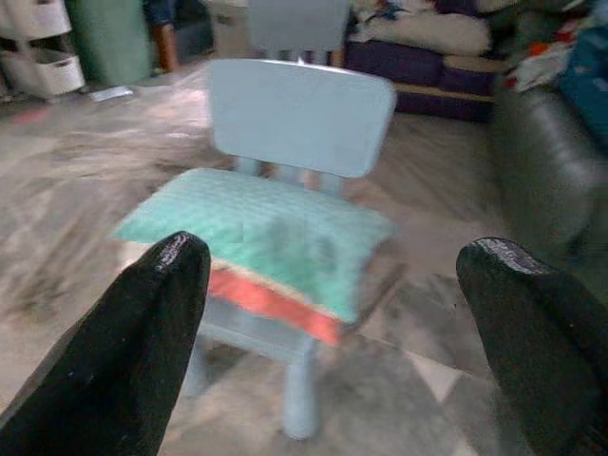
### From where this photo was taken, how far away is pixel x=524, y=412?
0.078 meters

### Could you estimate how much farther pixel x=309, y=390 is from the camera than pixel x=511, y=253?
0.659 meters

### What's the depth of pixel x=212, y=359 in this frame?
0.968 meters

